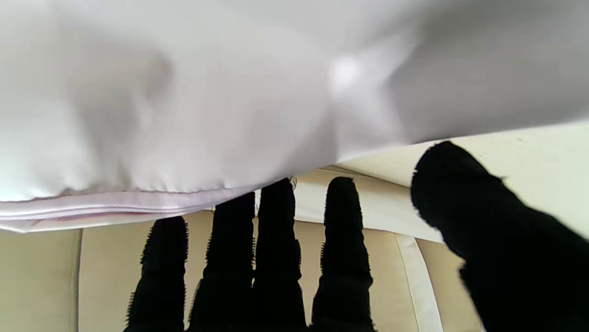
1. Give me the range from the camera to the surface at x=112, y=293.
About 253 mm.
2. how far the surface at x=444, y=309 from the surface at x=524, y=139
About 297 mm.
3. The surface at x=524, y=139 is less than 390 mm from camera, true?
Yep.
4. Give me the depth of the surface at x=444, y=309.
About 348 mm.
